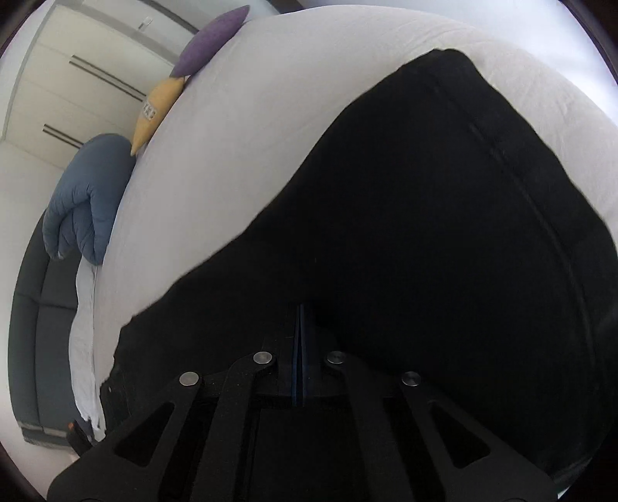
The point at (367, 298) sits 0.093 m from the camera.
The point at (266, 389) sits 0.068 m from the camera.
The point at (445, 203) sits 0.077 m from the camera.
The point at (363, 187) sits 0.100 m from the camera.
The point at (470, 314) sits 0.068 m from the camera.
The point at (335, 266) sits 0.104 m from the camera.
